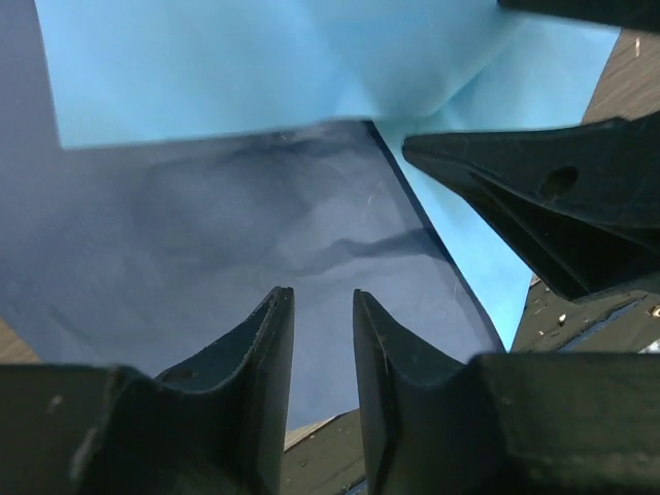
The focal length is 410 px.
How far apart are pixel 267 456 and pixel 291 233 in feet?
0.41

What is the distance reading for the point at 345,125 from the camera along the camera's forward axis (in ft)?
0.62

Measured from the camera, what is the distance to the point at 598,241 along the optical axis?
11.2cm

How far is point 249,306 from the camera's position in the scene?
20.9cm

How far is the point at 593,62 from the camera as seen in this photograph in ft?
0.68

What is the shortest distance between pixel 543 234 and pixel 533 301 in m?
0.15

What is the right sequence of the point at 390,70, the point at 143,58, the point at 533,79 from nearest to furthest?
1. the point at 143,58
2. the point at 390,70
3. the point at 533,79

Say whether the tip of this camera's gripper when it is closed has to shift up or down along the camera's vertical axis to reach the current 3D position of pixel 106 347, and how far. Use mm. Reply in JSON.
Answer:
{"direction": "down", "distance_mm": 30}

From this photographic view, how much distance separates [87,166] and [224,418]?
6.24 inches

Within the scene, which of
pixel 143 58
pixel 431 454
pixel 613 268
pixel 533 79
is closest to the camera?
pixel 431 454

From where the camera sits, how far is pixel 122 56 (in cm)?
15.9

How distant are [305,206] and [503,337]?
153 mm

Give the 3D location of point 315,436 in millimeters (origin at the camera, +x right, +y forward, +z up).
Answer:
(-10, 250, -116)

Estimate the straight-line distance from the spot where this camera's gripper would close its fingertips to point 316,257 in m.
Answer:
0.06

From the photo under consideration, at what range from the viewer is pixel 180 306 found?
20.0 cm

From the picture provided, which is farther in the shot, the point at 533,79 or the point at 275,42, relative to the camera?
the point at 533,79

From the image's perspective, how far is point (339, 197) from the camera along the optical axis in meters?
0.20

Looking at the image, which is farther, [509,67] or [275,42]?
[509,67]

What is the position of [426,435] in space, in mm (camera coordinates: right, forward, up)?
(12, 52, -24)

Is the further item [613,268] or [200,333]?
[200,333]

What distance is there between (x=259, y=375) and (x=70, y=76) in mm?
152

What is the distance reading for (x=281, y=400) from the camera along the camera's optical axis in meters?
0.11

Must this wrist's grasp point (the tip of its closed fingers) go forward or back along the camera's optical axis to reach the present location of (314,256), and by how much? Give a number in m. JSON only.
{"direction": "forward", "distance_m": 0.059}

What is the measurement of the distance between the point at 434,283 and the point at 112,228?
168mm

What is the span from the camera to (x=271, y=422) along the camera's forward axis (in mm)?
93

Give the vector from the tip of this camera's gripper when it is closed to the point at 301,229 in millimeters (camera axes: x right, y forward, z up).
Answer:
(-11, 53, 28)

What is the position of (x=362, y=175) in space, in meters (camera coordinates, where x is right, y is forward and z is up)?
(0.016, 0.200, 0.036)
